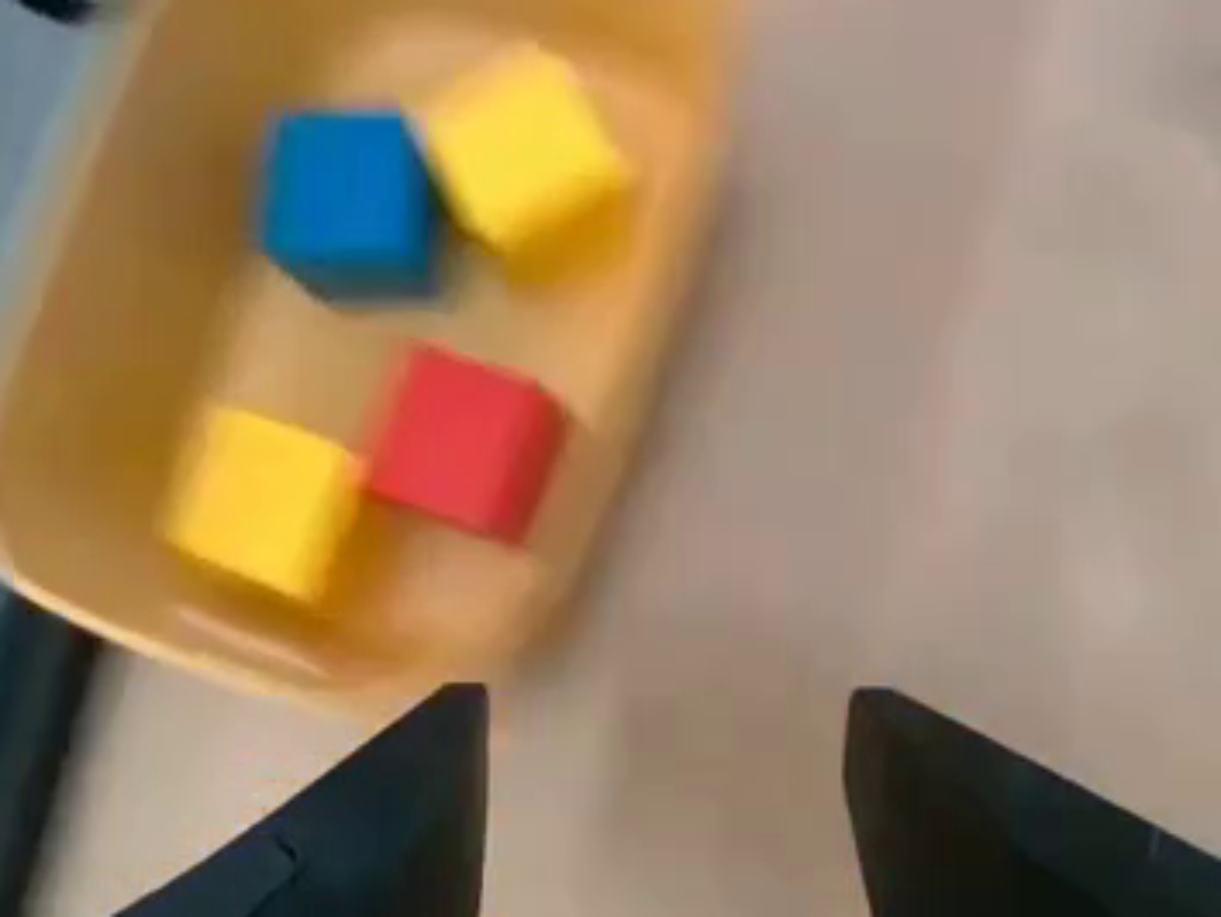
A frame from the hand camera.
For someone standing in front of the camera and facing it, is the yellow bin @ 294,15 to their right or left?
Right.
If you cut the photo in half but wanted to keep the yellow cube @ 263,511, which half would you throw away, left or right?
Right.
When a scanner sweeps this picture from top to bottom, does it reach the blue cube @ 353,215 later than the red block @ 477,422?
No.
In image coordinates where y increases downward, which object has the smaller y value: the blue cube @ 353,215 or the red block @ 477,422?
The blue cube.
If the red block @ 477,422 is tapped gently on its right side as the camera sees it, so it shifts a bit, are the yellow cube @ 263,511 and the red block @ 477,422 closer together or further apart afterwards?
Closer together.
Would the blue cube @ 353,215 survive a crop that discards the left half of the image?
No.
